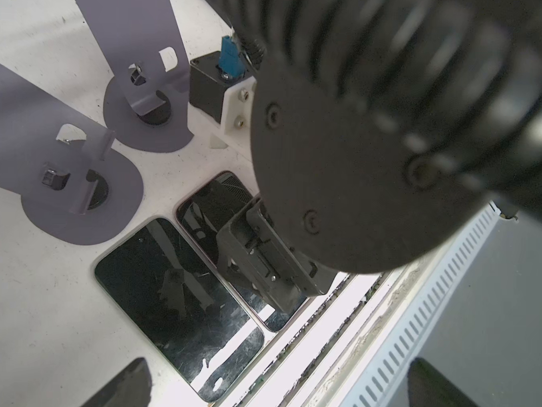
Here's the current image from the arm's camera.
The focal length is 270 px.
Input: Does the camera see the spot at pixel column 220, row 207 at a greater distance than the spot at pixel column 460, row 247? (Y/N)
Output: N
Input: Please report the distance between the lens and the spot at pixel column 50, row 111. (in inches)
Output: ~6.4 inches
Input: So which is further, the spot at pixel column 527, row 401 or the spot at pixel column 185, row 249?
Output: the spot at pixel column 527, row 401
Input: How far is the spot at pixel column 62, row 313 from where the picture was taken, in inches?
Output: ~8.1 inches
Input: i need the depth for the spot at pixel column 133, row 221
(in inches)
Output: ~9.3 inches
